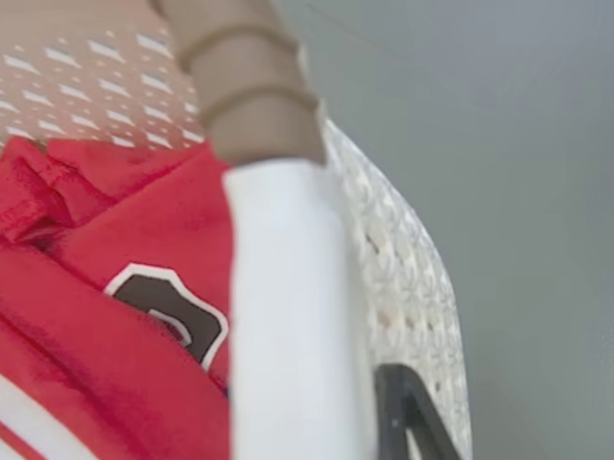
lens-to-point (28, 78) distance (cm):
18.1
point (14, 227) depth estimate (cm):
19.2
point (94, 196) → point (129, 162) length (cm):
1.4
